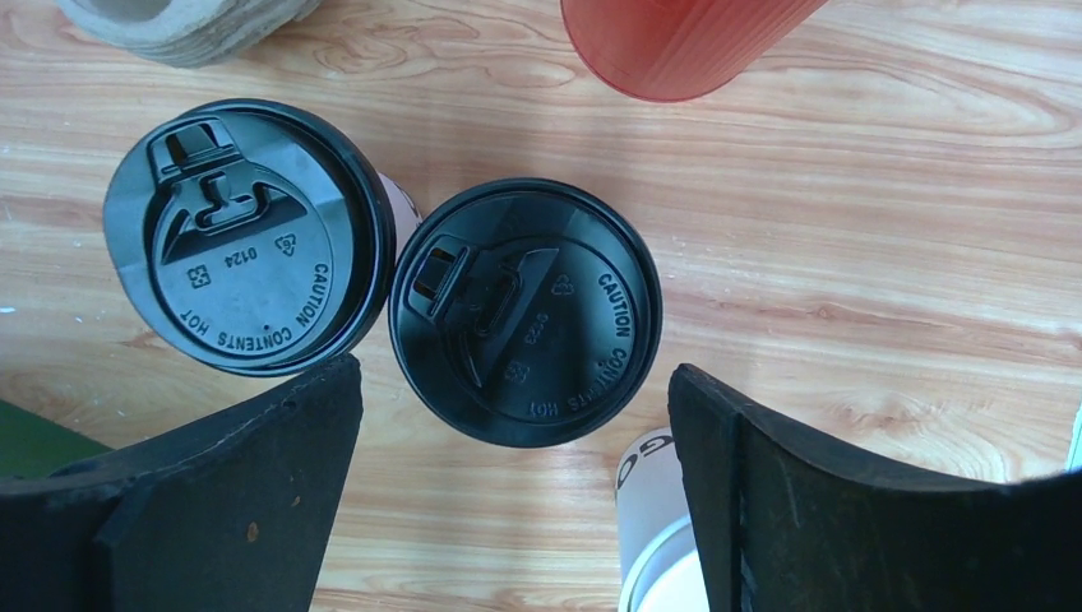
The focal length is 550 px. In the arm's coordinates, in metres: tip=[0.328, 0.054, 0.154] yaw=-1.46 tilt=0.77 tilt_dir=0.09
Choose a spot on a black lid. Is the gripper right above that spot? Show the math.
Black lid: at (523, 306)
Spot straight below the gripper: (516, 353)
Error right in the image ≈ 0.003 m
Error up in the image ≈ 0.015 m
Image right, in the arm's axes = (cos(yaw), sin(yaw)) = (cos(-1.46), sin(-1.46)) = (0.111, -0.994)
Image up, in the arm's axes = (-sin(yaw), cos(yaw)) = (0.994, 0.111)
Move = error right * image right + error up * image up = 0.003 * (0.111, -0.994) + 0.015 * (0.994, 0.111) = (0.015, -0.001) m
New position = tip + move = (0.328, 0.054) + (0.015, -0.001) = (0.343, 0.053) m
Distance to move = sqrt(0.015^2 + (-0.001)^2) = 0.015 m
Lined up (within 0.02 m)? 0.015 < 0.02, so yes
